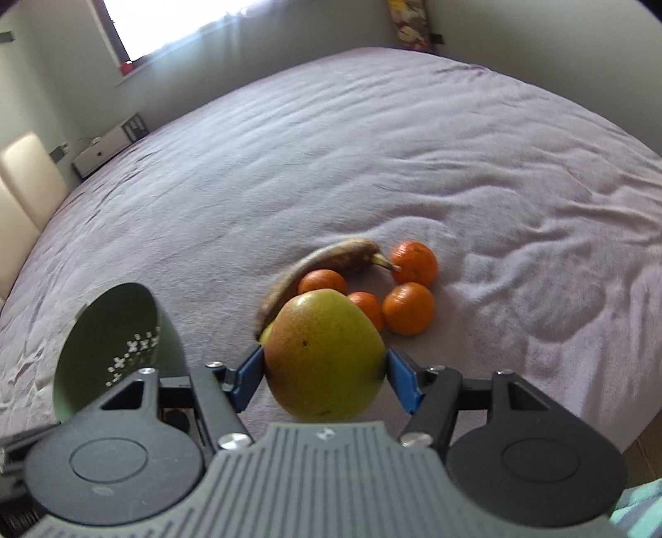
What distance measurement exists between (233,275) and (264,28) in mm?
2187

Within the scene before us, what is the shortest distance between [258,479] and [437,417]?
0.146 ft

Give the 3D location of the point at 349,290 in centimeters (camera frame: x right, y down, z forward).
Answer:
(2.4, 1.2, 32.5)

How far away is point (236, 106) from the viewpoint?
1046 millimetres

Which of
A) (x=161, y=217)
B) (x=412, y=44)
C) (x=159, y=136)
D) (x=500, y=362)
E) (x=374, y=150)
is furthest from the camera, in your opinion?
(x=412, y=44)

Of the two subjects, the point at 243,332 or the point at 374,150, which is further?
the point at 374,150

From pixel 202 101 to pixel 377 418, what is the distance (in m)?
2.372

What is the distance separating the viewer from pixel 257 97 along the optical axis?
3.365 ft

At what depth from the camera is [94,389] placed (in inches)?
12.06

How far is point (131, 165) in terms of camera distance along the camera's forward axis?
1056mm

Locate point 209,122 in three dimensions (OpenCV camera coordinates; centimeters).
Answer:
(-44.4, -59.3, 101.3)

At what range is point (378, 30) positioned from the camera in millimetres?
1831

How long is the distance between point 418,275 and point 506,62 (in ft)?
6.461

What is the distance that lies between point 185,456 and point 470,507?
0.174 feet

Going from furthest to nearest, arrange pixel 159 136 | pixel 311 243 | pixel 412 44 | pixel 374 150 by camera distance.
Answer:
pixel 412 44 > pixel 159 136 > pixel 374 150 > pixel 311 243

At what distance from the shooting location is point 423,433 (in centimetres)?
6.1

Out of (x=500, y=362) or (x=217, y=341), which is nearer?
(x=500, y=362)

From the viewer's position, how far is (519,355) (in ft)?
0.750

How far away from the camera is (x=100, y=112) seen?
163.6cm

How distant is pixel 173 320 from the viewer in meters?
0.377

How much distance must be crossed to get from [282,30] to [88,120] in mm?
1621

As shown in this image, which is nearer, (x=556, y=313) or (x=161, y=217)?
(x=556, y=313)

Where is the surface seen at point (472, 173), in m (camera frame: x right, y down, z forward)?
(0.208, -0.150, 0.390)
